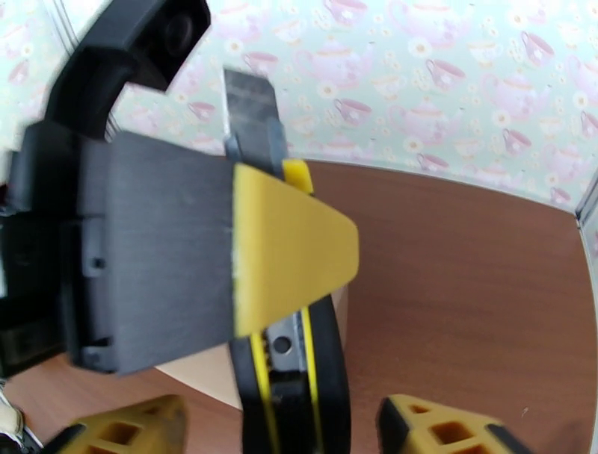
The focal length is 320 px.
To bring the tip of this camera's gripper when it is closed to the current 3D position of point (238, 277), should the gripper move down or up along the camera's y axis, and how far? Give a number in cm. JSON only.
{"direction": "up", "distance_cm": 4.4}

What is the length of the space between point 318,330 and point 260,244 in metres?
0.036

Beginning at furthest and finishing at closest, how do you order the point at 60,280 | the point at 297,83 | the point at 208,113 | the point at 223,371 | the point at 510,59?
the point at 208,113 > the point at 297,83 > the point at 510,59 > the point at 223,371 > the point at 60,280

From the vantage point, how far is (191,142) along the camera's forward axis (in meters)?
0.704

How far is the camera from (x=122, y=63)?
8.4 cm

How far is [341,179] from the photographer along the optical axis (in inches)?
21.88

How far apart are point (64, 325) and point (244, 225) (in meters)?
0.055

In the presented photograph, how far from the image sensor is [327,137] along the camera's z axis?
23.39 inches

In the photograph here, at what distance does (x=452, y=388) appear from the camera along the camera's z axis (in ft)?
1.060

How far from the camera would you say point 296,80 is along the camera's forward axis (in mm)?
506

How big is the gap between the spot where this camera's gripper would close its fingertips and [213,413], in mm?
323

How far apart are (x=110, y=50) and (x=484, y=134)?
581mm

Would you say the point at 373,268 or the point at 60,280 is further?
the point at 373,268

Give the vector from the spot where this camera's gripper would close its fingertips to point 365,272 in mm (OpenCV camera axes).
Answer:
(107, -16, 351)

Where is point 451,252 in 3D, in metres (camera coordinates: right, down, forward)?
(0.249, 0.004, 0.435)

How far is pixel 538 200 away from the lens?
0.497 meters

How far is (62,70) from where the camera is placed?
2.92 inches

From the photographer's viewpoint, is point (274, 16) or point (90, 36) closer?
point (90, 36)

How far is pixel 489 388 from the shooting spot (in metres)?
0.309

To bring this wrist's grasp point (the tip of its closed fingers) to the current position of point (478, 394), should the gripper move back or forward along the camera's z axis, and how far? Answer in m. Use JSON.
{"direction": "forward", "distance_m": 0.220}

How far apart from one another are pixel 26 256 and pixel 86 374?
0.484m

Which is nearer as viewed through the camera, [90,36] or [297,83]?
[90,36]

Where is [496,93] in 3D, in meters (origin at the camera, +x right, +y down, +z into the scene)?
(0.350, -0.263, 0.381)

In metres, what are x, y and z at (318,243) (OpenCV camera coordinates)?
(0.007, -0.001, 0.073)

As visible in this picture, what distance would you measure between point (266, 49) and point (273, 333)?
1.754 ft

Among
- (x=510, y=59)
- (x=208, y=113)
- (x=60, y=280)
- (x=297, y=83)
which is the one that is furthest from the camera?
(x=208, y=113)

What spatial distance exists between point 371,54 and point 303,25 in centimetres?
12.2
